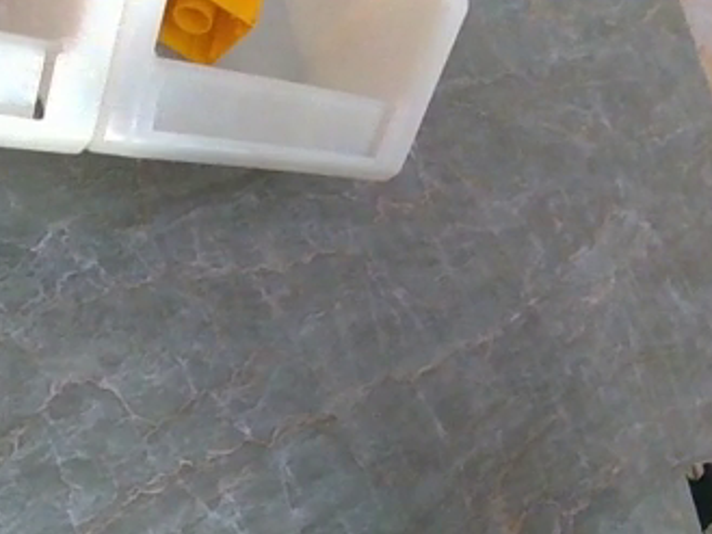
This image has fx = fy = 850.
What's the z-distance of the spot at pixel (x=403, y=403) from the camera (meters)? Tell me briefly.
About 0.319m.
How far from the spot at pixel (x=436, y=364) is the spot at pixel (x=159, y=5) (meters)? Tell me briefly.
Close to 0.178m.
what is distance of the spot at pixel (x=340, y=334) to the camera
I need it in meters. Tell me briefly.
The camera is 0.311m from the spot at pixel (x=340, y=334).
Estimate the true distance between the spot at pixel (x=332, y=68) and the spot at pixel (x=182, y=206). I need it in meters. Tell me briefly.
Looks like 0.089m.
